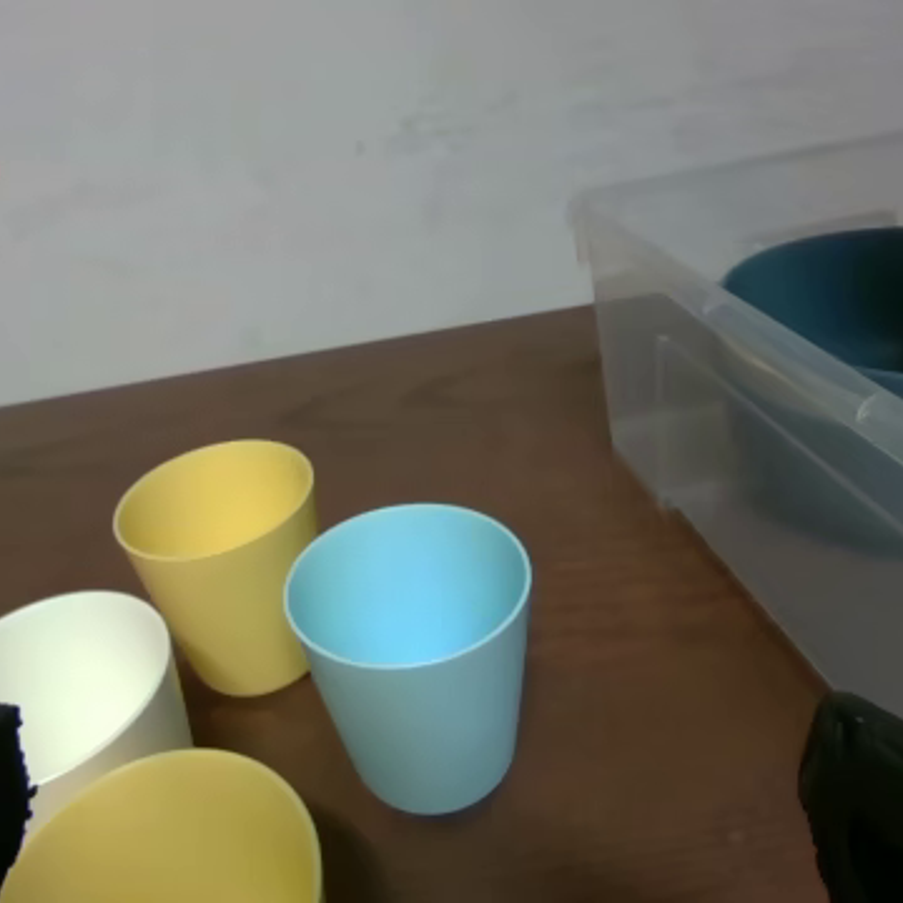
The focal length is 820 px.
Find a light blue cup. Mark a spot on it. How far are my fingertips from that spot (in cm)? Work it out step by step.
Where the fingertips would meet: pixel (389, 741), depth: about 9.5 cm
Light blue cup: pixel (412, 638), depth: about 30.3 cm
Ahead = object depth - fingertip depth = 30.3 - 9.5 = 20.8 cm
Right of the fingertips: about 0.7 cm
Down from the fingertips: about 3.5 cm
Distance = sqrt(ahead^2 + right^2 + down^2) = sqrt(20.8^2 + 0.7^2 + 3.5^2) = 21.1 cm
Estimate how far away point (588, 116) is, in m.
0.55
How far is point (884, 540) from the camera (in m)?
0.22
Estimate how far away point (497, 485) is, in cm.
43.4
